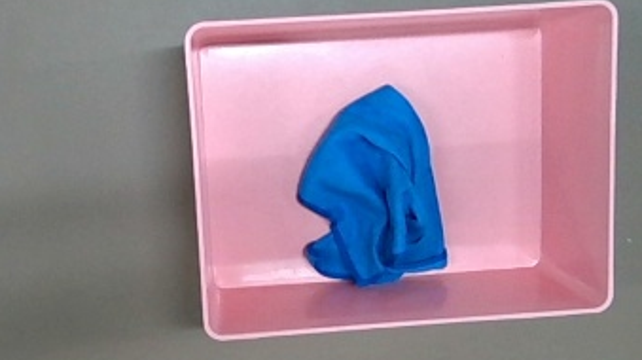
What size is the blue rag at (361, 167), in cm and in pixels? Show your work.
Physical size ≈ 15.7 cm
Endpoints: (351, 103), (381, 282)
Size in pixels = √((381 − 351)² + (282 − 103)²) = 181 px
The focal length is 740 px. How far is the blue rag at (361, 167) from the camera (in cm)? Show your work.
Distance = focal length × physical size ÷ size in pixels = 740 × 15.7 ÷ 181 = 64.2 cm
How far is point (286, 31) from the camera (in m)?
0.582
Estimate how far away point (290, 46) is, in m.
0.632
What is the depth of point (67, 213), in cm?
64.9
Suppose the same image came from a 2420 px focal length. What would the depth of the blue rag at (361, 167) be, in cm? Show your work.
Distance = focal length × physical size ÷ size in pixels = 2420 × 15.7 ÷ 181 = 209.9 cm
